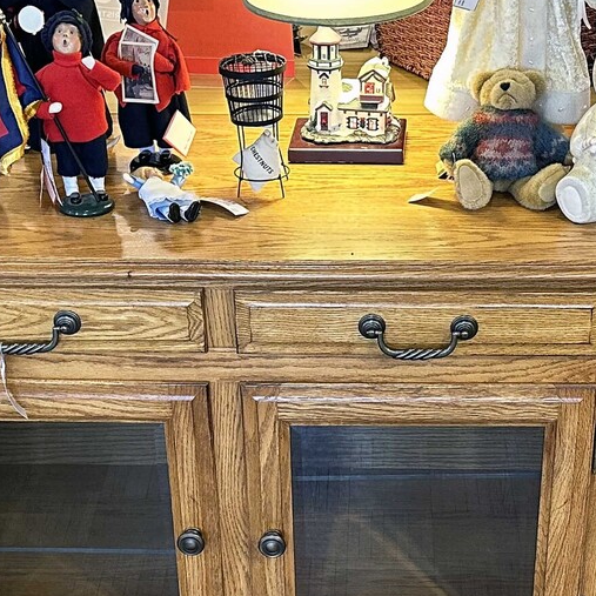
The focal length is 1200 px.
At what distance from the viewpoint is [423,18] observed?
179cm

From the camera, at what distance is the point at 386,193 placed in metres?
1.53

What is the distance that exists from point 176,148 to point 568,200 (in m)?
0.50

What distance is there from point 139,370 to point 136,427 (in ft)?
0.31

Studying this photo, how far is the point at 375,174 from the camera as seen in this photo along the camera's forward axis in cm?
158

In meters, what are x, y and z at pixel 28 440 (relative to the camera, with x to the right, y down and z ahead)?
(-0.36, 0.19, 1.59)

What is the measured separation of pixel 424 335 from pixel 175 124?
429mm

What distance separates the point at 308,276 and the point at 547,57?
18.4 inches

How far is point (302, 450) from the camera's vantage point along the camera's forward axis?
156cm

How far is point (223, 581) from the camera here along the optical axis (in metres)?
1.65

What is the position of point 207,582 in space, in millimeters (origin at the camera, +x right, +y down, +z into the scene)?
(-125, 393, 1649)

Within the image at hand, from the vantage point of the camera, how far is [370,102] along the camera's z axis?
5.33 feet

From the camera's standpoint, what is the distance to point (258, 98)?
4.97 feet

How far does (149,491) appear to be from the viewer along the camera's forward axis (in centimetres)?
161

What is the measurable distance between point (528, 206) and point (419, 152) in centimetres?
21

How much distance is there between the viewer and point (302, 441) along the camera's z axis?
1.55 m

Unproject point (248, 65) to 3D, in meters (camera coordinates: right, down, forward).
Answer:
(-0.06, -0.30, 1.54)

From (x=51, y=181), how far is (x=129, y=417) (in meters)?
0.32
